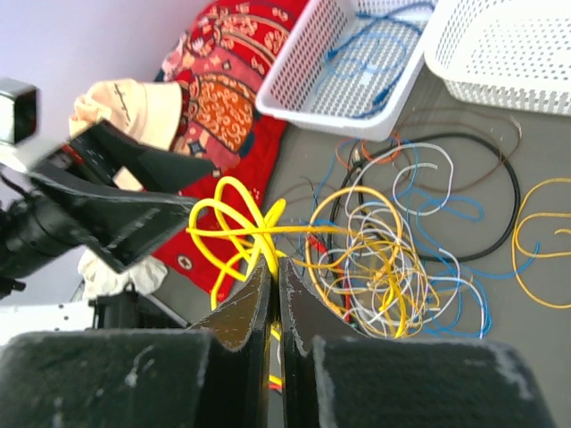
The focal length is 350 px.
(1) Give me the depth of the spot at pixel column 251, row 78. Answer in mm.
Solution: 637
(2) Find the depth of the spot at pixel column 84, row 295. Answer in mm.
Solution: 784
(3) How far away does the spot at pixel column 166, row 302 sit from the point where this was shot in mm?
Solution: 694
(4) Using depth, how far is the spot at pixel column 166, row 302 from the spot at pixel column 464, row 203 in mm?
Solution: 564
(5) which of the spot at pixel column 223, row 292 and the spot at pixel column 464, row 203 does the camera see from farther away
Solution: spot at pixel column 223, row 292
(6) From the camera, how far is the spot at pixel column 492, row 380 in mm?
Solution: 31
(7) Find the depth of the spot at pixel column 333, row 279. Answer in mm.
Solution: 545
